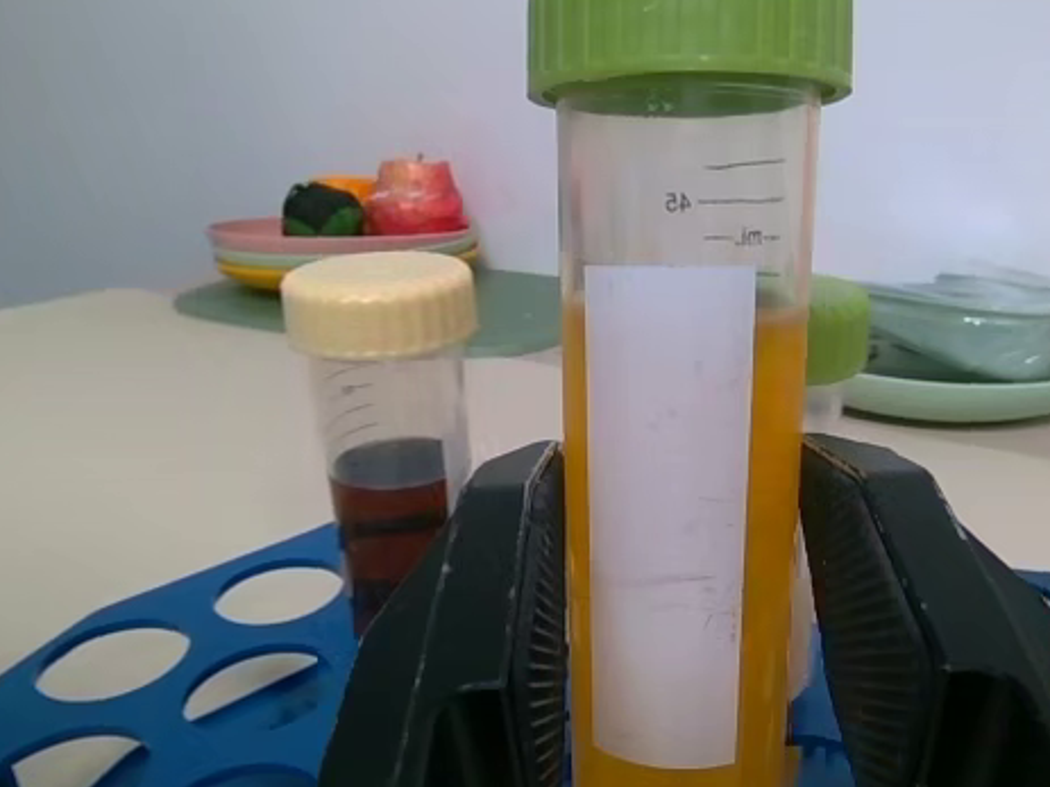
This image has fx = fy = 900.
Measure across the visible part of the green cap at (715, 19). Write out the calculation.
True size ≈ 3.1 cm
Edges: (528, 21), (850, 18)
Size in pixels = √((850 − 528)² + (21 − 18)²) = 322 px
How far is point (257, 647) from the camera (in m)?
0.175
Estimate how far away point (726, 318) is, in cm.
9.0
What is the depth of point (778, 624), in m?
0.106
